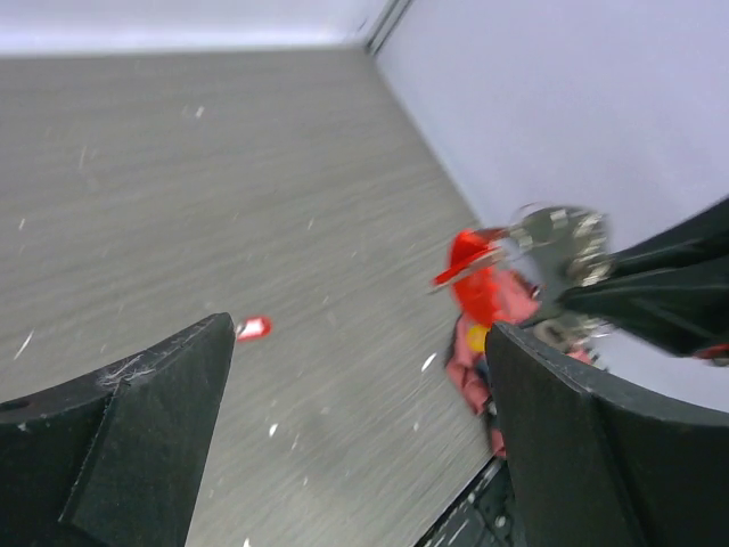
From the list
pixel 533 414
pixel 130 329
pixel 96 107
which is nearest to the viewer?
pixel 533 414

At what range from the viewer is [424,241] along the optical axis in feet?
2.317

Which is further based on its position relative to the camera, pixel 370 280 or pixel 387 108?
pixel 387 108

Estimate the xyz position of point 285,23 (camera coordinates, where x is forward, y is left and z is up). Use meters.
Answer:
(0.727, 0.131, 0.414)

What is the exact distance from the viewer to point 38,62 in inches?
20.07

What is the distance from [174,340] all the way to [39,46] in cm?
59.5

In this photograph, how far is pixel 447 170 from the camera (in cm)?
81.8

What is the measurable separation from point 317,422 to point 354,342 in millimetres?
112

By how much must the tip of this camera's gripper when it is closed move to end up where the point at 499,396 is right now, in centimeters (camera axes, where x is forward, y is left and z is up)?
(-1.5, -4.3, -2.0)

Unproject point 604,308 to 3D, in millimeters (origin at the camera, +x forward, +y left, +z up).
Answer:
(252, -136, -19)

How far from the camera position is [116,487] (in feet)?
0.265

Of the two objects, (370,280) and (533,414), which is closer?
(533,414)

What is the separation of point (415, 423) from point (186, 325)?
297 mm

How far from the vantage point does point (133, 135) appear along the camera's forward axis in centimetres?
53.1

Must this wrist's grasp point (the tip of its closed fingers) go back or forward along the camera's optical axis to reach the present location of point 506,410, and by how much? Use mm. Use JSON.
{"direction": "back", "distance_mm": 21}

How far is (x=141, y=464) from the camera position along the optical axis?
8.9cm

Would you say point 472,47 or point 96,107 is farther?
point 472,47

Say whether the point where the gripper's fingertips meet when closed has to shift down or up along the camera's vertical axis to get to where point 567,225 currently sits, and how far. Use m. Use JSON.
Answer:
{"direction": "up", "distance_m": 0.041}

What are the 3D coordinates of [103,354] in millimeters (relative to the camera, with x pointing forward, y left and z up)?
(417, 247, -75)

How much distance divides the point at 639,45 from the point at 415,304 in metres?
0.470

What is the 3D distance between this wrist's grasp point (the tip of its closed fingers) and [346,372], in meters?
0.403

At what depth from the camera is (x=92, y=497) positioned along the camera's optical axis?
74mm

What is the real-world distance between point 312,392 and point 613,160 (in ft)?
1.837

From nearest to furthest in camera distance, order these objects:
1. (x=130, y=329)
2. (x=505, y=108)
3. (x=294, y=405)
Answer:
(x=130, y=329) < (x=294, y=405) < (x=505, y=108)

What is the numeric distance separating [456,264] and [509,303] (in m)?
0.448

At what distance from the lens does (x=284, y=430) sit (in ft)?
1.551

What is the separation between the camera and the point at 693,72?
573 mm
